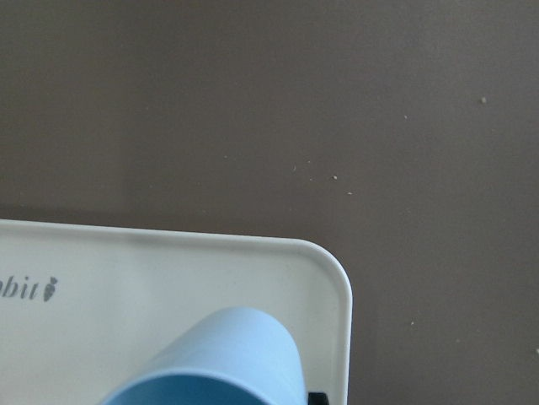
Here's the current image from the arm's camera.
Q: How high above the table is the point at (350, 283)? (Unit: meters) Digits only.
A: 0.000
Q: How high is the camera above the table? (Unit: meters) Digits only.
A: 0.240
